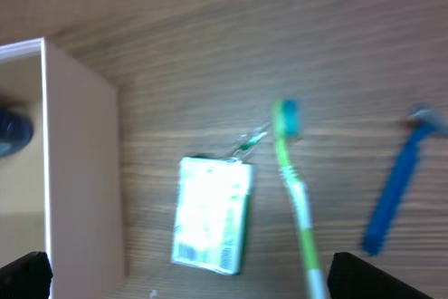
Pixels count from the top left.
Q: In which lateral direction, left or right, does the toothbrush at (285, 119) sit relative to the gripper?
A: right
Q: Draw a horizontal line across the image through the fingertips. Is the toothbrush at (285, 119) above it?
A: yes
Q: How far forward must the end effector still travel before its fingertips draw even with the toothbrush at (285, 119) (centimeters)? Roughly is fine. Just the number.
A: 16
